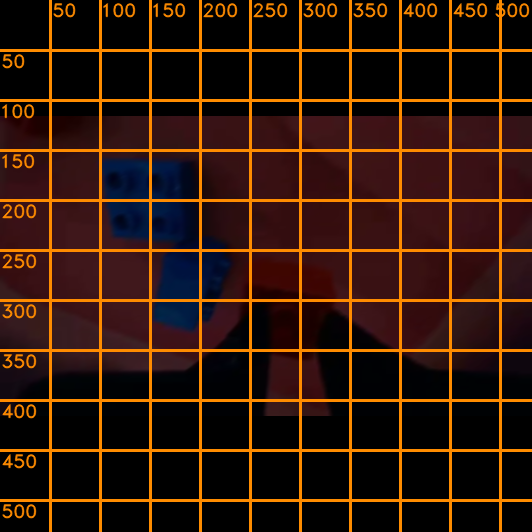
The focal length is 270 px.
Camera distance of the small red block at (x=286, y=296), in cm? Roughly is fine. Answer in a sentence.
The small red block at (x=286, y=296) appears at a camera distance of 10 centimeters.
